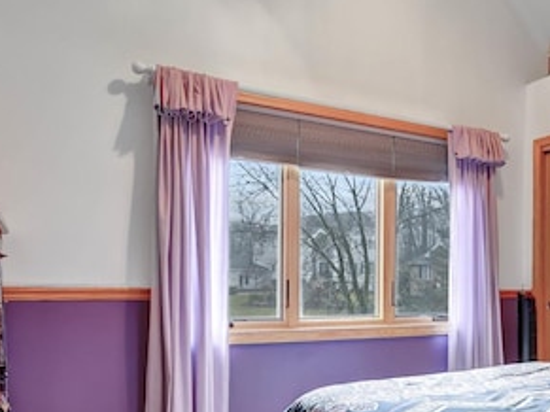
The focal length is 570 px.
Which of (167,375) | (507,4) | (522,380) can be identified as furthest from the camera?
(507,4)

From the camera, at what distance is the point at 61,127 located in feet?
10.1

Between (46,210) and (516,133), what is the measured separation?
10.4ft

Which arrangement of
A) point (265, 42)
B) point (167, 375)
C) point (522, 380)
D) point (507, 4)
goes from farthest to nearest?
point (507, 4) > point (265, 42) > point (167, 375) > point (522, 380)

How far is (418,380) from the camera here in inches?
85.4

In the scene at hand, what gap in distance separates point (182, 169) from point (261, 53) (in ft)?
2.87

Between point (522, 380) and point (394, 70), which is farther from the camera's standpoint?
point (394, 70)

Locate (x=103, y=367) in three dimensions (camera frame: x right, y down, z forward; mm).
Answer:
(-852, 829, 2982)

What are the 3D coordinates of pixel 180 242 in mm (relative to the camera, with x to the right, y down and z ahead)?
(-466, 201, 3043)

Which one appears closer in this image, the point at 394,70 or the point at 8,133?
the point at 8,133

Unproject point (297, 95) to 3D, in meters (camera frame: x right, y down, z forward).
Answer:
(0.16, -0.65, 3.51)

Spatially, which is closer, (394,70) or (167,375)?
(167,375)

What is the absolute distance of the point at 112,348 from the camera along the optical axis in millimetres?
3010

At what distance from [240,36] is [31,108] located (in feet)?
3.82

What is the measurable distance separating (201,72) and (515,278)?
2622mm

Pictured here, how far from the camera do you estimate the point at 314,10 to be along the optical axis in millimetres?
3618

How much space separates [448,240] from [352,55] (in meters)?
1.38

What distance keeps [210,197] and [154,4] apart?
1.06 metres

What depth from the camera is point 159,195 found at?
3.07 m

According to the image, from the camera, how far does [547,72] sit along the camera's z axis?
4.24 metres

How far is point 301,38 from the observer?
357 centimetres

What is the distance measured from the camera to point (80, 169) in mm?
3072

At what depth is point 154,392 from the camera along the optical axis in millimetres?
2940
